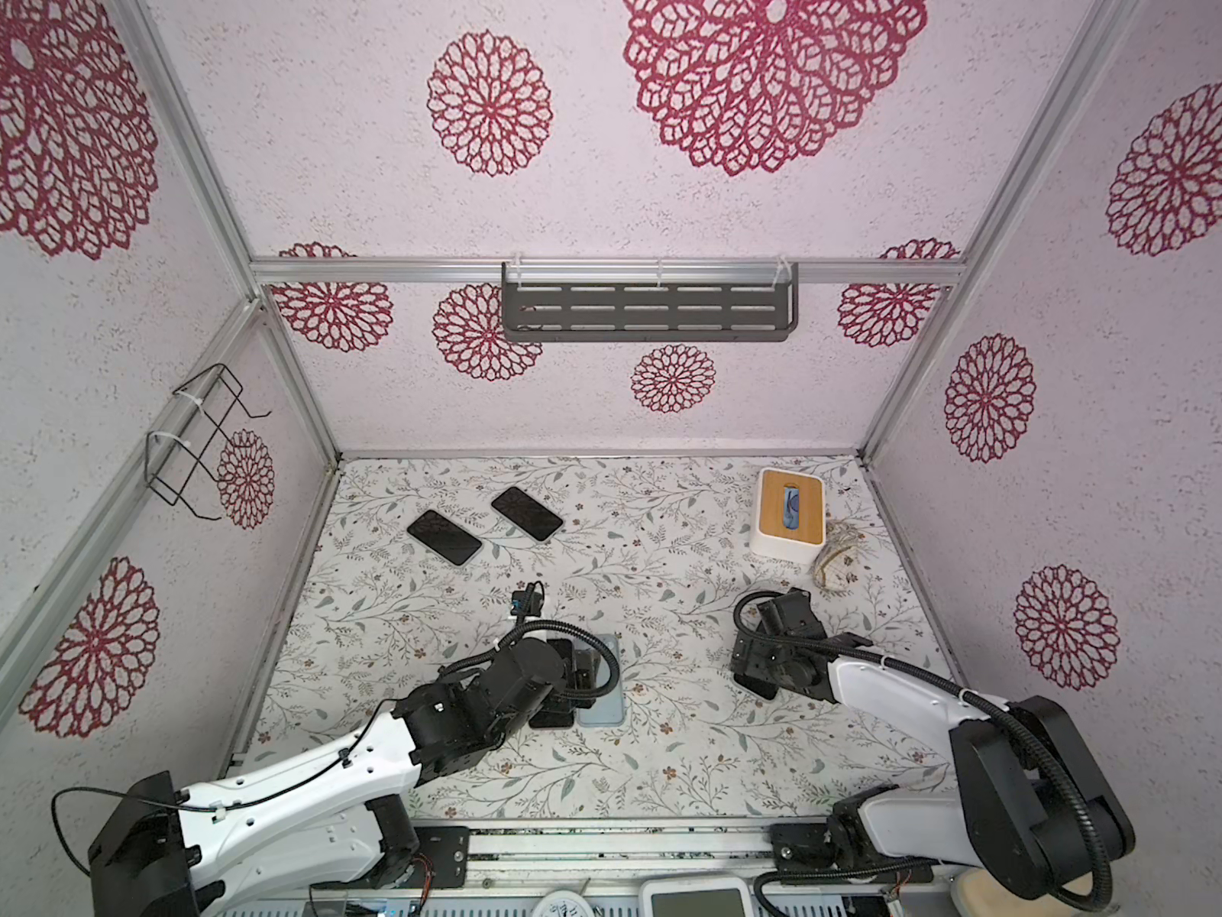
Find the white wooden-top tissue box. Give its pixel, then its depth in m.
(791, 506), 1.105 m
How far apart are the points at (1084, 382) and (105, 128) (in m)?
1.273
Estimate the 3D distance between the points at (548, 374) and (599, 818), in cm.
78.1
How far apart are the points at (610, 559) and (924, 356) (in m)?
0.700
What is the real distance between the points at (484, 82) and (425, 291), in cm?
33.1
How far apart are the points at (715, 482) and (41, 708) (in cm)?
107.1
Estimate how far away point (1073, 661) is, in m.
0.785
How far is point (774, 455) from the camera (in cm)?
124.6
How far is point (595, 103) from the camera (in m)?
0.777
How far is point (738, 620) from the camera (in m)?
0.791
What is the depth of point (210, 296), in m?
0.868
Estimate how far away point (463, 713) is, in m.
0.571
